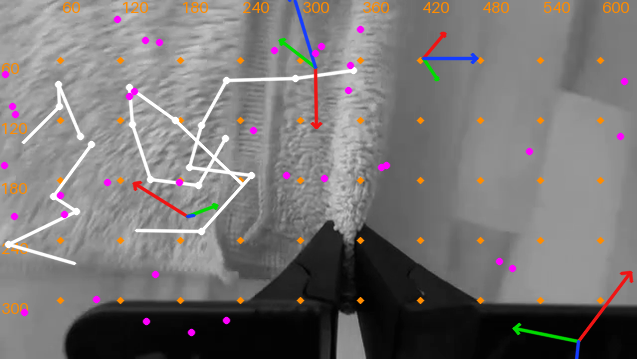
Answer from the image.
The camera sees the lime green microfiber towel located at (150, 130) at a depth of 11.1 cm.
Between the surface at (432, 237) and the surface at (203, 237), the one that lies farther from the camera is the surface at (432, 237).
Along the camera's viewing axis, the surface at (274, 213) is 11.3 cm out.
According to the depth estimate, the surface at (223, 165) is 11.3 cm from the camera.
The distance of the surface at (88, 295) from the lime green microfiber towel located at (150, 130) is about 6.2 cm.
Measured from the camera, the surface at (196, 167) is 11.3 cm away.
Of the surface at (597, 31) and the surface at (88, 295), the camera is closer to the surface at (88, 295).
